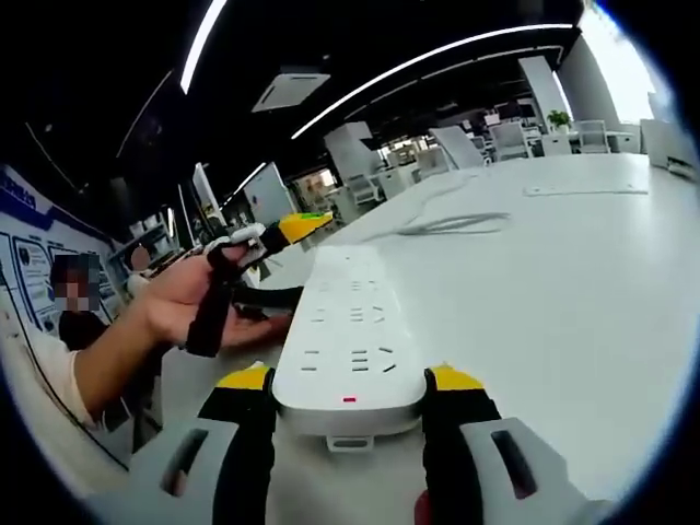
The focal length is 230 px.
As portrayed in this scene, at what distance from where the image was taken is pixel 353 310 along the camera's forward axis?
0.484 feet

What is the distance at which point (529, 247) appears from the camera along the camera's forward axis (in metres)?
0.19

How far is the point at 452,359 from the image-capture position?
12.5 cm

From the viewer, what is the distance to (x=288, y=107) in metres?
3.54

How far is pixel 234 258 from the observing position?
0.20 meters

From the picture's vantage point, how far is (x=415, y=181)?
142.97 inches

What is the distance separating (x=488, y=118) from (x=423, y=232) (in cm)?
575.8

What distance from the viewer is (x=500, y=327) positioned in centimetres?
12.7

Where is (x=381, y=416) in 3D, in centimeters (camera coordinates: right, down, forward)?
(1.3, 6.0, 7.8)

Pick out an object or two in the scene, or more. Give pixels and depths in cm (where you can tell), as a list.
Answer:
- white desk (547,284)
- grey cable (448,224)
- white power strip (350,334): 12.3 cm

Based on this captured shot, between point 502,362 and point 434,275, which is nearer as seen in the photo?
point 502,362

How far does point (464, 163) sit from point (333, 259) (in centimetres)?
123.3

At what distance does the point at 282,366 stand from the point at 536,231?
0.29m

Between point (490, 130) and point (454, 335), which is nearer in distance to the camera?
point (454, 335)

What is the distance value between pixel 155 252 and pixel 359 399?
5.04 metres

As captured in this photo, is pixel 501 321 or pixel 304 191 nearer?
pixel 501 321

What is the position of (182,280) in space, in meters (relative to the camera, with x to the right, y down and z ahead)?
(-0.161, 0.014, 0.179)

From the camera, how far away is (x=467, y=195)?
45.9 centimetres
